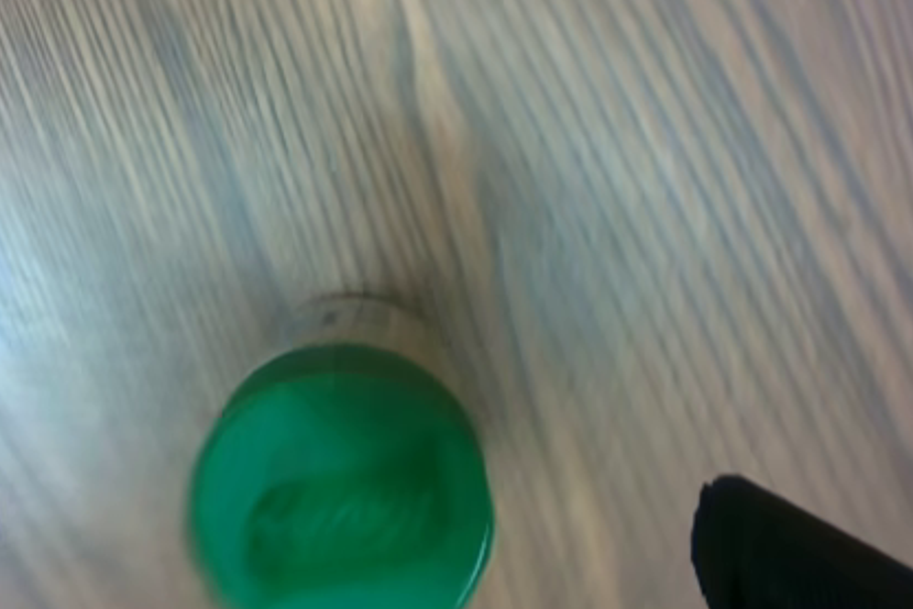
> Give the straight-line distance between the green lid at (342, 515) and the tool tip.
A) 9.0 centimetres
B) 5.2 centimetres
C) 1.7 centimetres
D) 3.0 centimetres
B
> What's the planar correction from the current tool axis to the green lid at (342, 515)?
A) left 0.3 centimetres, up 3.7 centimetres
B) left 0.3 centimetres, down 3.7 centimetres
B
